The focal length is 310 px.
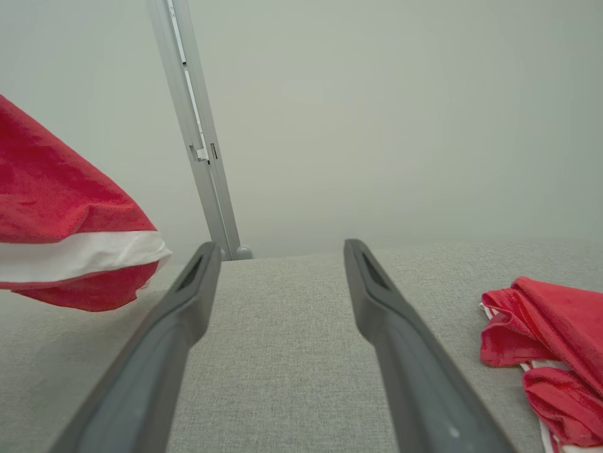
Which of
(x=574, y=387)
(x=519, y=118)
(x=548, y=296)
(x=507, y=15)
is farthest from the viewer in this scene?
(x=519, y=118)

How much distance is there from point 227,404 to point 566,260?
418 millimetres

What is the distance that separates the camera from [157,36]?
1.941 ft

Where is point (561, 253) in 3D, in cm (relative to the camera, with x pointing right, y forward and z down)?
(32.7, 41.3, 3.4)

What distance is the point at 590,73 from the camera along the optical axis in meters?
0.599

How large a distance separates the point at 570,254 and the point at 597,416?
0.909 feet

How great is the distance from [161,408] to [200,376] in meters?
0.235

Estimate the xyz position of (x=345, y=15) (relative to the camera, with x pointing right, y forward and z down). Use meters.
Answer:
(0.081, 0.573, -0.389)

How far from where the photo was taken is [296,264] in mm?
449

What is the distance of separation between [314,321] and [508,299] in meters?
0.167

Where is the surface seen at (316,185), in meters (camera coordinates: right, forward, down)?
(0.033, 0.711, -0.092)

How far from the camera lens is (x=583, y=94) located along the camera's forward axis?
61.5 cm

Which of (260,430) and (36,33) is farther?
(36,33)

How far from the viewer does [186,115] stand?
65.6 centimetres

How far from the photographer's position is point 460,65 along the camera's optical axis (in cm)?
60.2

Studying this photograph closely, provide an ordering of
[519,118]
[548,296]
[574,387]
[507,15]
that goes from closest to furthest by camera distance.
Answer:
[574,387] → [548,296] → [507,15] → [519,118]

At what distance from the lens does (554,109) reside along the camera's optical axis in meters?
0.628

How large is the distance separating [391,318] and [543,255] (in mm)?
430

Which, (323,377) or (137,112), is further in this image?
(137,112)

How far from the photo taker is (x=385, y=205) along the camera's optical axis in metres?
0.724

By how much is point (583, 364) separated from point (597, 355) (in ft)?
0.047

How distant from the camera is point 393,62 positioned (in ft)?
1.978

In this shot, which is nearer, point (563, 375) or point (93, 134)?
point (563, 375)
